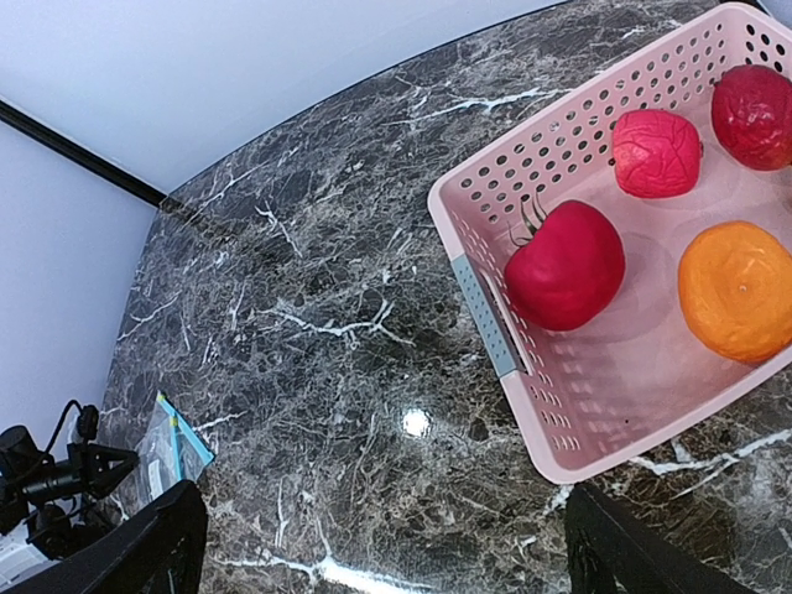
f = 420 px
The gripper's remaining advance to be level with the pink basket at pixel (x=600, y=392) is 5 in.
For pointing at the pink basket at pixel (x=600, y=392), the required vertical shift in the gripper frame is down.
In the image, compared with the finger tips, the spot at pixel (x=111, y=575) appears lower.
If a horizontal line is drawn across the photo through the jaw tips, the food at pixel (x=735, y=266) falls above it.
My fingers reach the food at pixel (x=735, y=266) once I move 7 in right, 1 in up and 4 in forward.
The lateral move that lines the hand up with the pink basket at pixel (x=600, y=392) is 5 in right.
